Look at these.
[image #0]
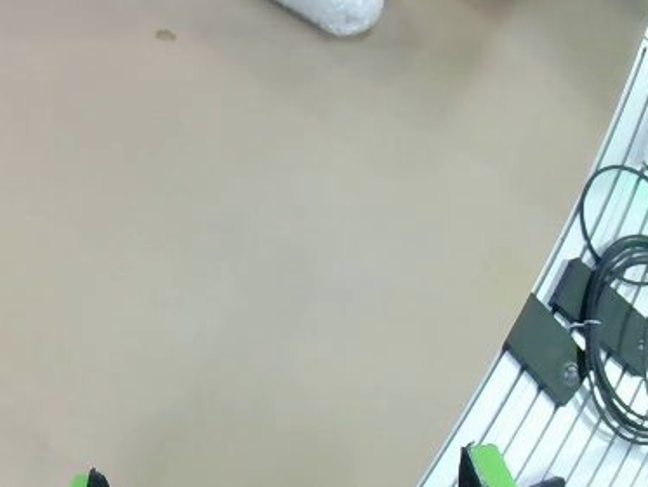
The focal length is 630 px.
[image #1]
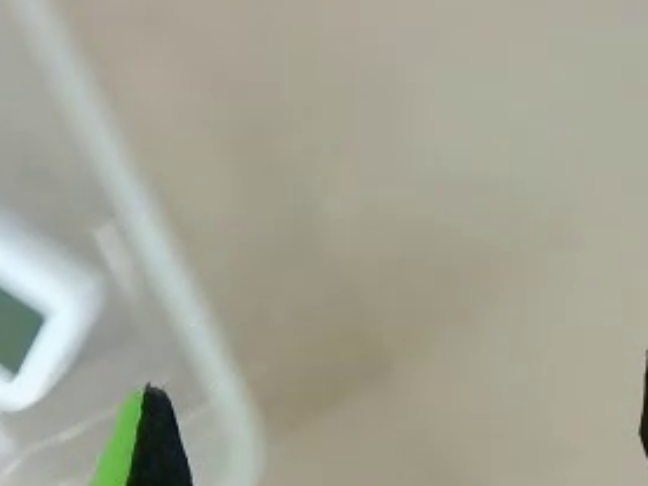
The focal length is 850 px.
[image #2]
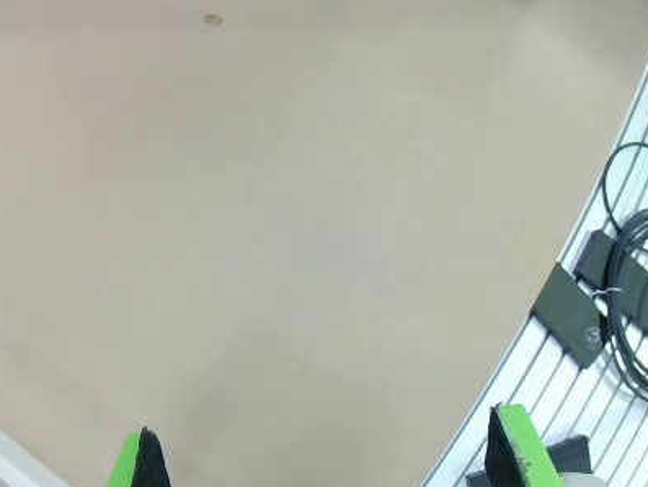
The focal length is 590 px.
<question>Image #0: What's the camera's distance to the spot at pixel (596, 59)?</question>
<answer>~55.8 cm</answer>
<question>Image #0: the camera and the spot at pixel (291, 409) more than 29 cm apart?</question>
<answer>yes</answer>
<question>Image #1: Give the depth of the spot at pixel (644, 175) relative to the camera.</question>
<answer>~41.9 cm</answer>
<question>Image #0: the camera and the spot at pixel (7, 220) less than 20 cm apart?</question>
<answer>no</answer>
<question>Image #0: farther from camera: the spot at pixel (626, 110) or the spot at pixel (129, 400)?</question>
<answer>the spot at pixel (626, 110)</answer>
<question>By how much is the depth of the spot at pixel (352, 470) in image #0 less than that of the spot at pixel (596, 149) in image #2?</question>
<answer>6.7 cm</answer>
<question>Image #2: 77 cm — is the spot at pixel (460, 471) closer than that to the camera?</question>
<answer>yes</answer>
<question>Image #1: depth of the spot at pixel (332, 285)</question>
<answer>~42.8 cm</answer>
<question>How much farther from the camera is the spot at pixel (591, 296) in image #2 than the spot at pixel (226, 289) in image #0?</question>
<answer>18.5 cm</answer>
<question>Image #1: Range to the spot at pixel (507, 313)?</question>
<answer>~43.0 cm</answer>
